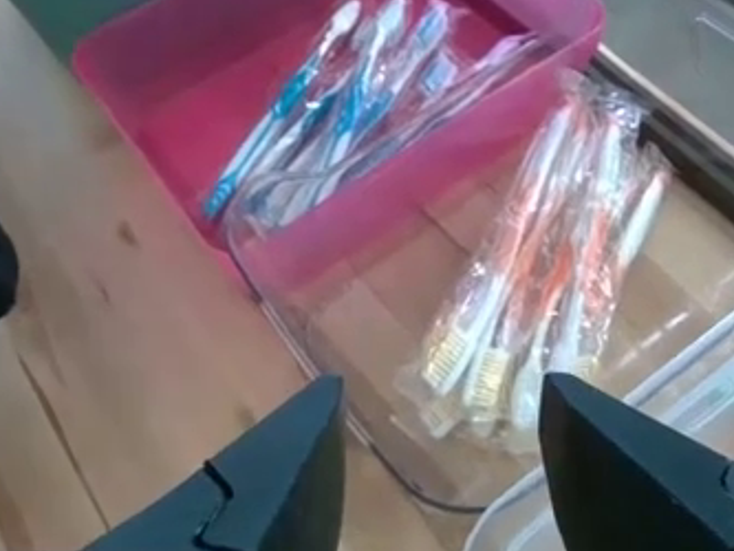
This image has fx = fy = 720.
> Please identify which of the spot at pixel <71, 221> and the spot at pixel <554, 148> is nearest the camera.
the spot at pixel <554, 148>
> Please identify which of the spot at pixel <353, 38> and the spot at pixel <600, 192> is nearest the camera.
the spot at pixel <600, 192>
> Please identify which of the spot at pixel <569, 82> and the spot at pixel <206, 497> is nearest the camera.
the spot at pixel <206, 497>
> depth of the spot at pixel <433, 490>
0.337 m
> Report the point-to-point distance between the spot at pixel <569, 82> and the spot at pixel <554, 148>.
0.047 m
